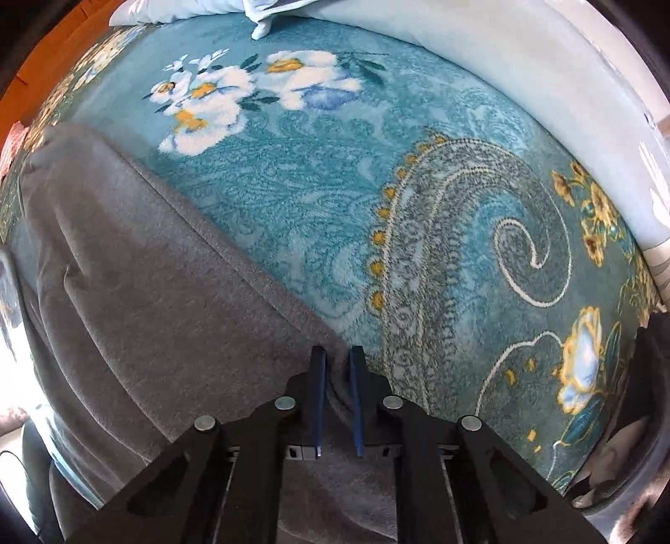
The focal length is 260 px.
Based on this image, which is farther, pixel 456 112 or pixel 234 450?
pixel 456 112

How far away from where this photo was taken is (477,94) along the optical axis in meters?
0.136

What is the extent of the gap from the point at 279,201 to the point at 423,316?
0.095 metres

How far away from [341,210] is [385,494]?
155 mm

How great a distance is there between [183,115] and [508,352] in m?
0.277

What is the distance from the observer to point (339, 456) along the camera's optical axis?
10.6 cm

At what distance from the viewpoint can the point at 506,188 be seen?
129mm

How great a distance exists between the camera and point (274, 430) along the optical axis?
0.066 meters

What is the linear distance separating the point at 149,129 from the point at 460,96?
24.7 centimetres

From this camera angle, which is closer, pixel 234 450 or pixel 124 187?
pixel 234 450

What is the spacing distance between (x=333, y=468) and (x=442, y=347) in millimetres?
83

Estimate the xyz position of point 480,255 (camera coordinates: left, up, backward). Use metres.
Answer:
(-0.081, 0.018, -0.125)

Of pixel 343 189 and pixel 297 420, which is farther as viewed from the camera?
pixel 343 189

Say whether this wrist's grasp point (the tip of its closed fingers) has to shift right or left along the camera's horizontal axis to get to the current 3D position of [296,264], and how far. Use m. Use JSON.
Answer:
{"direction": "left", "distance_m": 0.019}

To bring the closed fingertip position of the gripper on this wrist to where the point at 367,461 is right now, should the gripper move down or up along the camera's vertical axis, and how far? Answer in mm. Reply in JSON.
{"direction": "down", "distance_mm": 50}

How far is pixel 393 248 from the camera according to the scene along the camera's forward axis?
0.413ft

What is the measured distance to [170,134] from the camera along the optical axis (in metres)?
0.138

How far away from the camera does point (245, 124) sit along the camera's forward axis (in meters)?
0.136

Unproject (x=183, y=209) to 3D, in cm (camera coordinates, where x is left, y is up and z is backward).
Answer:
(8.6, 4.5, -12.3)

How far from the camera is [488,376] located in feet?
0.392

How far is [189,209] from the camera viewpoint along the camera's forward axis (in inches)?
4.86

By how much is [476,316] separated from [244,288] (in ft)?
0.394

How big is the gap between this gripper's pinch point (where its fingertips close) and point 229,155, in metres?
0.135

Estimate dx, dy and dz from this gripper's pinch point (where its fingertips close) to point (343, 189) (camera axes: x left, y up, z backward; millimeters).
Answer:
(-4, 89, 0)

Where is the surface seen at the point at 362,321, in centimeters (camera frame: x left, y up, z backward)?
(-1.4, -1.6, -12.3)
